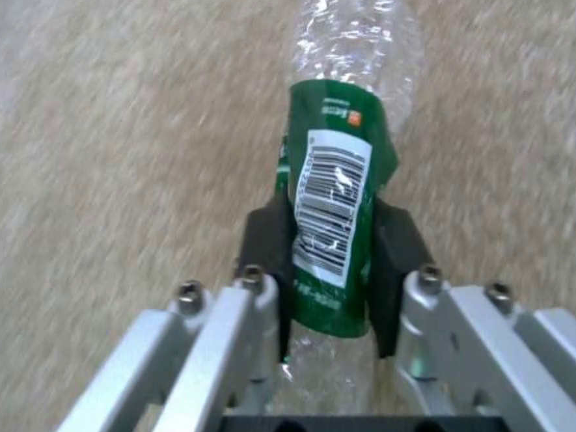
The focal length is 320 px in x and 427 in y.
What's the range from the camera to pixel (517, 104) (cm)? Roughly 13.0 centimetres from the viewpoint.
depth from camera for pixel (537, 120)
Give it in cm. Around 12.6 centimetres.
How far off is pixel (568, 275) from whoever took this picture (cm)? Somewhere near 11.0 centimetres.
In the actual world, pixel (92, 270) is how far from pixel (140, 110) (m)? Roughly 0.097 metres in a straight line.
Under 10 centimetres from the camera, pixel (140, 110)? no
